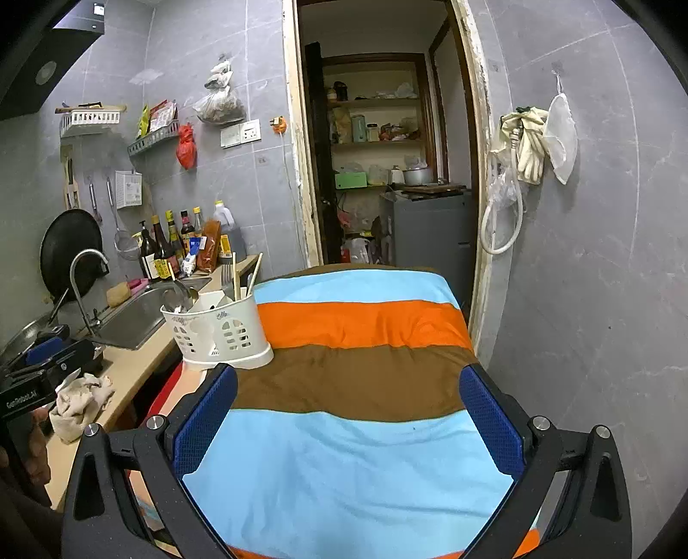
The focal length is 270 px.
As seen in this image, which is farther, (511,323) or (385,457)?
(511,323)

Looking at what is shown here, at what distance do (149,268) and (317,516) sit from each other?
106.9 cm

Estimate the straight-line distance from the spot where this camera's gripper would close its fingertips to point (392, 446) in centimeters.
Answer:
21.0

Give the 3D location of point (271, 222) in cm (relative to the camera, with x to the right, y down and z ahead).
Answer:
(-29.6, -26.4, 99.1)

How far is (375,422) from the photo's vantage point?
304 mm

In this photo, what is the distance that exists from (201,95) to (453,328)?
123.1cm

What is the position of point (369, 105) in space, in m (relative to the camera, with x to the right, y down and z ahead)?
(0.193, -1.562, 1.844)

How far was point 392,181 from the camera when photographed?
1990 mm

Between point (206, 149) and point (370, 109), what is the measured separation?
161.1 cm

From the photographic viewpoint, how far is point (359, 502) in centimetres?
20.6

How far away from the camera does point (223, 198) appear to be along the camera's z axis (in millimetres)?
952

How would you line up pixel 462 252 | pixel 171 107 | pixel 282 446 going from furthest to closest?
1. pixel 462 252
2. pixel 171 107
3. pixel 282 446

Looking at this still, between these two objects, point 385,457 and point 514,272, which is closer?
point 385,457

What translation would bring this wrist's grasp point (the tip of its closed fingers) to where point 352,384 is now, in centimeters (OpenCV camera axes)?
(0.8, 10.2, 24.3)

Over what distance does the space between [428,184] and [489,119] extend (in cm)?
69.8

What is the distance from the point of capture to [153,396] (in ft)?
1.285

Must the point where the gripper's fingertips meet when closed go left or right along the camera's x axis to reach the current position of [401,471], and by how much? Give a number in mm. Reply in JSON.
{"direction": "right", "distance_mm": 60}

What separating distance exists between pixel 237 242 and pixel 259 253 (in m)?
0.113

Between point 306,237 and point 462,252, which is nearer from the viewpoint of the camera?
point 306,237

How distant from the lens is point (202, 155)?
2.857 ft

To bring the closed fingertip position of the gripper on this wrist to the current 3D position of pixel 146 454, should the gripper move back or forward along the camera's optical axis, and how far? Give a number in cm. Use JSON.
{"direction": "back", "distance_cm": 8.2}

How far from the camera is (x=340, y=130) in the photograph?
6.222 ft

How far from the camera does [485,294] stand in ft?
3.446

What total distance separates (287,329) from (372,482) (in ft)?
1.146

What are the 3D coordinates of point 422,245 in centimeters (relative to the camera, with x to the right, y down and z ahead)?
(40.7, -23.5, 135.7)

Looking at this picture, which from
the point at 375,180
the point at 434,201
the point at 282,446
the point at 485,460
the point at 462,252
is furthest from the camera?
the point at 375,180

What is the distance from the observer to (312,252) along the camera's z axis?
104.7cm
